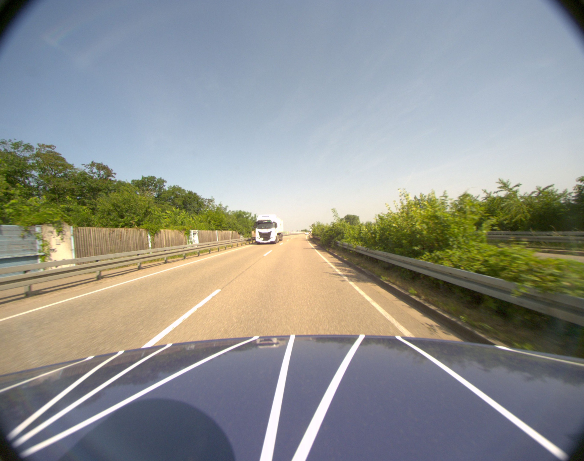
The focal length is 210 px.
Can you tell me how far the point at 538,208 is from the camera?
14.4 metres

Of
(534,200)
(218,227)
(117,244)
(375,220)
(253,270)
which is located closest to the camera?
(375,220)

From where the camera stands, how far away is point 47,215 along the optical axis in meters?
8.20

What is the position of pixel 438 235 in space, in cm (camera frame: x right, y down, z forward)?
(342, 7, 482)

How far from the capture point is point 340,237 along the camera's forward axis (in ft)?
47.9

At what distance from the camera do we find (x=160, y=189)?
53.6m

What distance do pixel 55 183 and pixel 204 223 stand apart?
23902 mm

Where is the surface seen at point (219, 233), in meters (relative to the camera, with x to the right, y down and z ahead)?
(-9.49, 0.10, 26.28)

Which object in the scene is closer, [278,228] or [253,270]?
[253,270]

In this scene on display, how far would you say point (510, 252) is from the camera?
3.00 metres

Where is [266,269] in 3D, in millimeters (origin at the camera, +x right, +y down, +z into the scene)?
(-1192, 1630, 9139)

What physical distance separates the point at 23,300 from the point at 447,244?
35.2ft

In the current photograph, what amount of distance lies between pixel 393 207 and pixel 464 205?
1.77 m

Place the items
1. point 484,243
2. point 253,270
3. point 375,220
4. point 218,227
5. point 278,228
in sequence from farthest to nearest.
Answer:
point 278,228 > point 218,227 > point 253,270 > point 375,220 > point 484,243

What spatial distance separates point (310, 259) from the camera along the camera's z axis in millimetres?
12248

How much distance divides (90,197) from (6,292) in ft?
119

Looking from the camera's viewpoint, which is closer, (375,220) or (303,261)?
(375,220)

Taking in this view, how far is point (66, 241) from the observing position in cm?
878

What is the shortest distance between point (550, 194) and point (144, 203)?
1224 inches

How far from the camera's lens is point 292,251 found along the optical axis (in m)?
17.1

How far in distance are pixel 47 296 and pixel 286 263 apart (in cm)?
833

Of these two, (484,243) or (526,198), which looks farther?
(526,198)

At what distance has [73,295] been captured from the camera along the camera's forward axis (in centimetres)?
607
